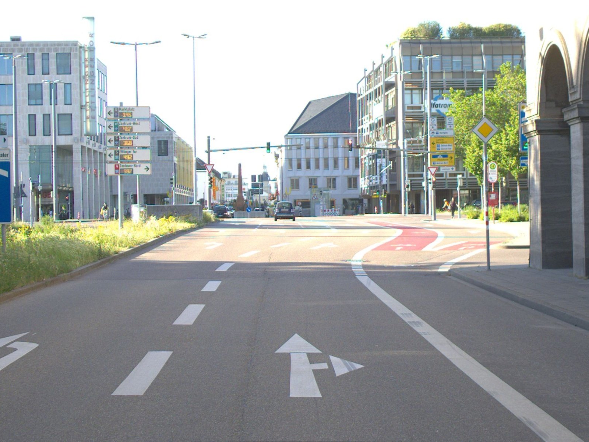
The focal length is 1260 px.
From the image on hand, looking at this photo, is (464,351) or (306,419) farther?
(464,351)

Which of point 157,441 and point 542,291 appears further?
point 542,291

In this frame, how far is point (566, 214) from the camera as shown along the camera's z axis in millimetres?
25934

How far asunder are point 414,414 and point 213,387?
1.99 m

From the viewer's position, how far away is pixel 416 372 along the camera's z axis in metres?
11.7

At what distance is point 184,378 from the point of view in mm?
11075

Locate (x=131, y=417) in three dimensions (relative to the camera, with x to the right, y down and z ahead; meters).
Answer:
(-1.17, 1.40, 9.08)

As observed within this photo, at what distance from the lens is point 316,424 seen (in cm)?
876

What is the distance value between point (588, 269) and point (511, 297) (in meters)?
2.58

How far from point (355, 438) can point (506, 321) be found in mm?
8571

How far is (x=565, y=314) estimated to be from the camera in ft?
55.9

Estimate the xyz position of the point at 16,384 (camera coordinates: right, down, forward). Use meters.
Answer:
(-2.33, 1.36, 10.57)

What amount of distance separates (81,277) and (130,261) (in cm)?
577

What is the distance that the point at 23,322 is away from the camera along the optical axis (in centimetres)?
1602

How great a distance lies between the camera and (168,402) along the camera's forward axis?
980 cm

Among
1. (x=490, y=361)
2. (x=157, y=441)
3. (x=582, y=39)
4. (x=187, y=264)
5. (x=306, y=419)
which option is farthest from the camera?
(x=187, y=264)

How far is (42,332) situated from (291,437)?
712 cm

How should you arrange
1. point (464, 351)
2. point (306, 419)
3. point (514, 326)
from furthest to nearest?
point (514, 326) > point (464, 351) > point (306, 419)

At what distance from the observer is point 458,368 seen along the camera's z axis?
1184cm

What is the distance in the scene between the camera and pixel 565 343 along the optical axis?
45.8ft

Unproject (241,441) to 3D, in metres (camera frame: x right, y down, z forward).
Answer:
(-0.35, 1.43, 8.23)

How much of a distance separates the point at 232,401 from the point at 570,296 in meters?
10.1

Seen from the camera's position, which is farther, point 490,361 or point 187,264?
point 187,264
